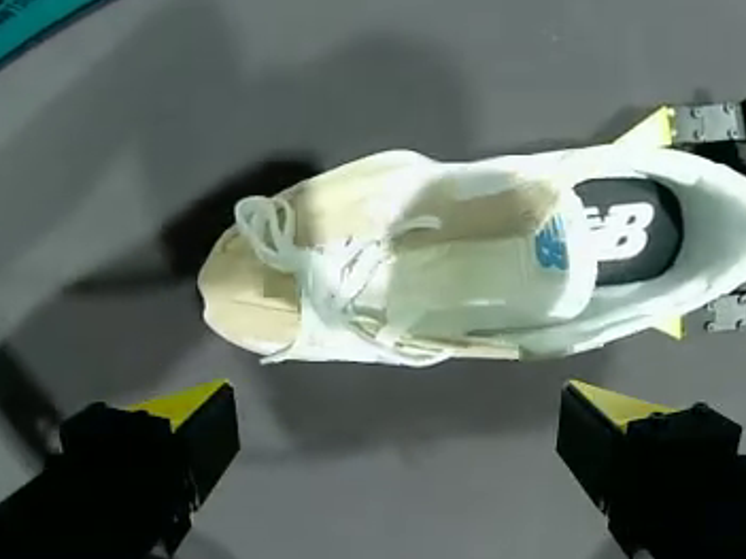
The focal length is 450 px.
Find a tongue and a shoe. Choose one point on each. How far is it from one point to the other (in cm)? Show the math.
Tongue: pixel (530, 277), depth ≈ 17.8 cm
Shoe: pixel (413, 260), depth ≈ 19.2 cm
Difference in the image plane ≈ 4.8 cm
Depth difference = 19.2 − 17.8 = 1.4 cm
Distance = √(difference in the image plane² + depth difference²) = √(4.8² + 1.4²) = 5.0 cm
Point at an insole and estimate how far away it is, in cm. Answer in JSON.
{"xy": [634, 213], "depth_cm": 21.9}
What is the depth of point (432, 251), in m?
0.19
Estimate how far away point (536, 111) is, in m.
0.26
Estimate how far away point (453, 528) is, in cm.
27.9
